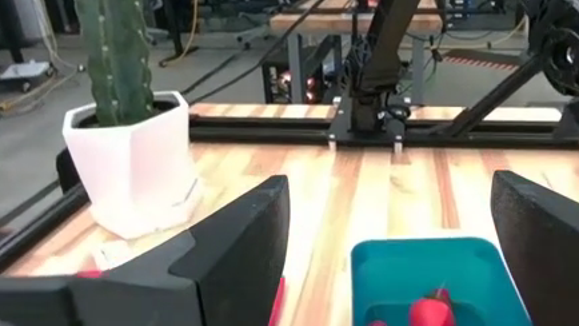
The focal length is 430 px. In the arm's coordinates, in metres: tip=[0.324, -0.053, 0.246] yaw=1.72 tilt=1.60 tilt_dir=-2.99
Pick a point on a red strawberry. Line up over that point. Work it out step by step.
Red strawberry: at (431, 323)
Spot straight below the gripper: below the picture
Offset right in the picture ≈ 0.058 m
Offset up in the picture ≈ 0.184 m
Picture right, in the arm's axes = (cos(yaw), sin(yaw)) = (cos(1.72), sin(1.72)) = (-0.149, 0.989)
Picture up, in the arm's axes = (-sin(yaw), cos(yaw)) = (-0.989, -0.149)
Move = offset right × picture right + offset up × picture up = 0.058 × (-0.149, 0.989) + 0.184 × (-0.989, -0.149) = (-0.191, 0.030) m
New position = tip + move = (0.324, -0.053) + (-0.191, 0.030) = (0.133, -0.023) m
Distance to move = √((-0.191)² + 0.030²) = 0.193 m
Lined up before the move (within 0.02 m)? 0.193 ≥ 0.02, so no
